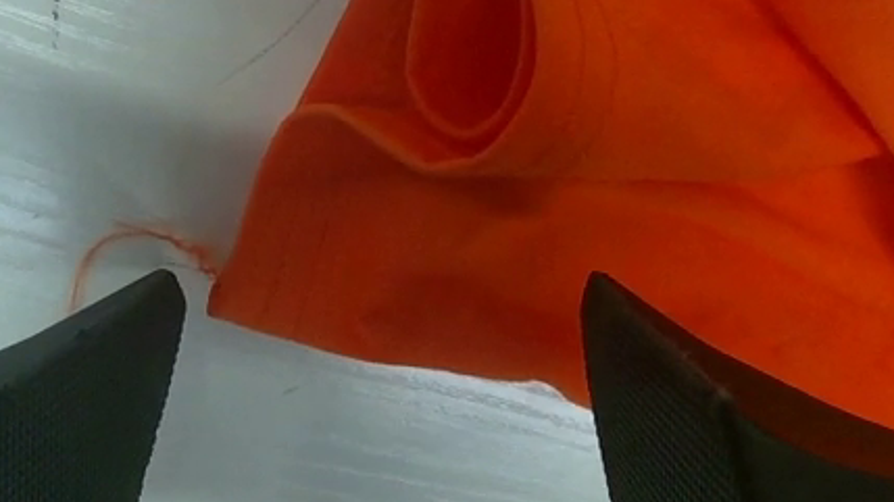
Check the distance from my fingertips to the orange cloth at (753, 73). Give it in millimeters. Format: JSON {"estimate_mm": 76}
